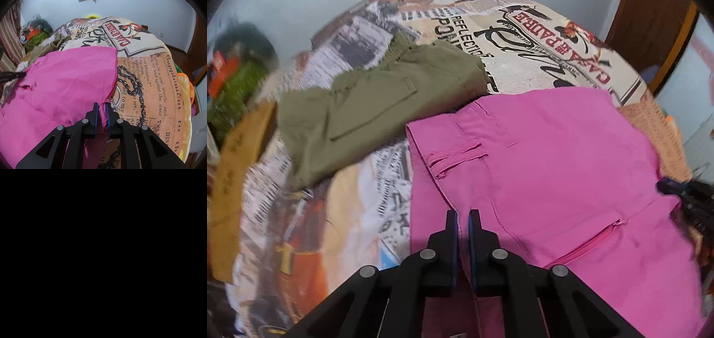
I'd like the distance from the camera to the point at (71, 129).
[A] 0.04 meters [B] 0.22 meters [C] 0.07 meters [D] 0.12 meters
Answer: [C]
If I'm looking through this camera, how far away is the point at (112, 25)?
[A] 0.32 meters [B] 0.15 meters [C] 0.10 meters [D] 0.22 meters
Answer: [A]
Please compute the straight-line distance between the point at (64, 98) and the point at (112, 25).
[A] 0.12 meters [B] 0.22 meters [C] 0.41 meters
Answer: [C]
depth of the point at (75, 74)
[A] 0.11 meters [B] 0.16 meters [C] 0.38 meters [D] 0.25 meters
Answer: [B]
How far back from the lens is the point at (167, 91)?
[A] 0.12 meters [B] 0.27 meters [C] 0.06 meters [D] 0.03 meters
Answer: [A]
